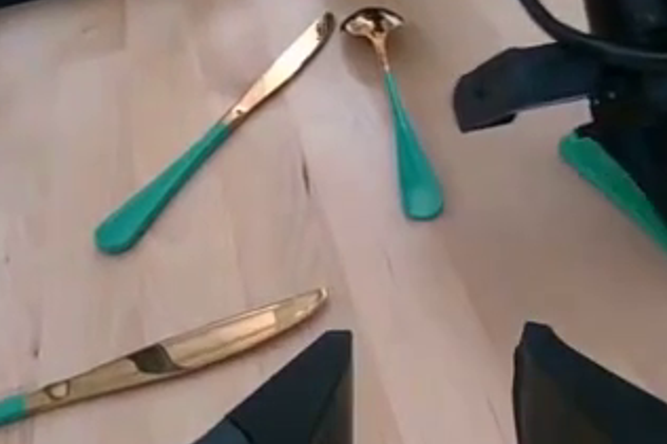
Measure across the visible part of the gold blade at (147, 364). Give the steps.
Physical span ≈ 12.7 cm
Endpoints: (25, 406), (319, 307)
Apparent span = sqrt((319 - 25)^2 + (406 - 307)^2) = 310 px
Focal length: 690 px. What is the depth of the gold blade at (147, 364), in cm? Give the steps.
Depth = focal length * physical span / apparent span = 690 * 12.7 / 310 = 28.3 cm
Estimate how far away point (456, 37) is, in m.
0.433
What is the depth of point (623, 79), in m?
0.259
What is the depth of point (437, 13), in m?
0.452
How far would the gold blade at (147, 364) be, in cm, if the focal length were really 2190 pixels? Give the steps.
Depth = focal length * physical span / apparent span = 2190 * 12.7 / 310 = 89.7 cm
